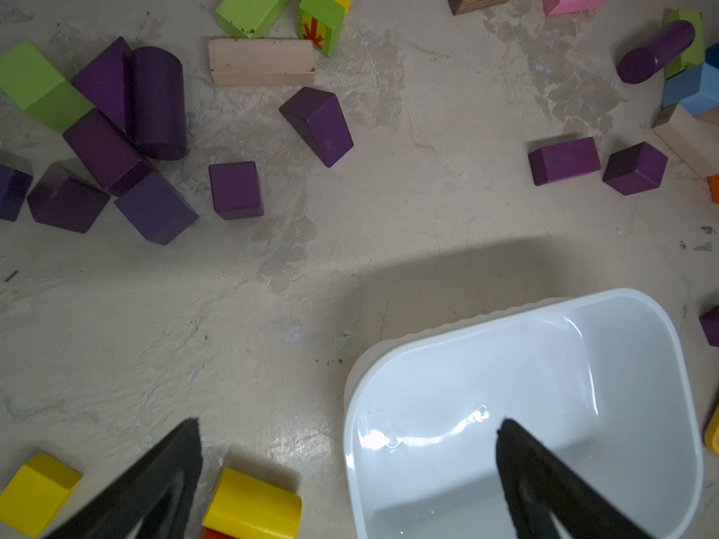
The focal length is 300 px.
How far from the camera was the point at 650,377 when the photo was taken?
0.235 meters

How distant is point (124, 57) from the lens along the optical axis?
0.181 metres

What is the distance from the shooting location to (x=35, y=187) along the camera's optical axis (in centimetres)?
18.0

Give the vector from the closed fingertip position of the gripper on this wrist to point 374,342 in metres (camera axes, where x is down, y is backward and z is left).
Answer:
(0.006, -0.142, -0.014)

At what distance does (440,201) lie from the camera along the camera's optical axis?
25.6cm

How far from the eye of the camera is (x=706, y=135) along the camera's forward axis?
0.304 meters

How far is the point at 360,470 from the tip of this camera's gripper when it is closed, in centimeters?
15.7

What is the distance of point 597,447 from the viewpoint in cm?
27.0

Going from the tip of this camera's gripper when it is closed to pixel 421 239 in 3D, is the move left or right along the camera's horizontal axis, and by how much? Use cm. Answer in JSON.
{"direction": "right", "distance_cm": 5.3}

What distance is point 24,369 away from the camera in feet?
0.619

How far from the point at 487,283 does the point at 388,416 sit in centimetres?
13.2

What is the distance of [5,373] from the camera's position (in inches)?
7.34

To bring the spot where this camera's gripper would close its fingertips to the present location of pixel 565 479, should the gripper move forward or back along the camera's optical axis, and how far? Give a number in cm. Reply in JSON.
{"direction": "back", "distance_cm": 2.6}

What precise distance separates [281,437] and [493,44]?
1.176 ft

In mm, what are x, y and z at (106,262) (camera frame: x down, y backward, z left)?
(-5, -201, 173)

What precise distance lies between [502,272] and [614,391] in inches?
5.11

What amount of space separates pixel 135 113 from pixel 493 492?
1.217 ft

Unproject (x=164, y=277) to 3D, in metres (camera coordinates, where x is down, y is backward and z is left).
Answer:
(0.005, -0.208, 0.137)

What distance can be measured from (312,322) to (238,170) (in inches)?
4.44

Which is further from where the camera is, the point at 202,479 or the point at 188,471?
the point at 202,479

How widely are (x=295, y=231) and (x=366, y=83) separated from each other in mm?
129

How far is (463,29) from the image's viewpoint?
26.7 centimetres

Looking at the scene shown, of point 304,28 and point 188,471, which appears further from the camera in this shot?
point 304,28

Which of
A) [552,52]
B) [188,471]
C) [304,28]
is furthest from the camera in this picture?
[552,52]

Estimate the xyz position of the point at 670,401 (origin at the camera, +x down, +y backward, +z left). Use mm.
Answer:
(89, -227, -224)

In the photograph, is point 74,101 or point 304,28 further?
point 304,28

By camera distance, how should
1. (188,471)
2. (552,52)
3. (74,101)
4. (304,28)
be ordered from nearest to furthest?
(188,471)
(74,101)
(304,28)
(552,52)
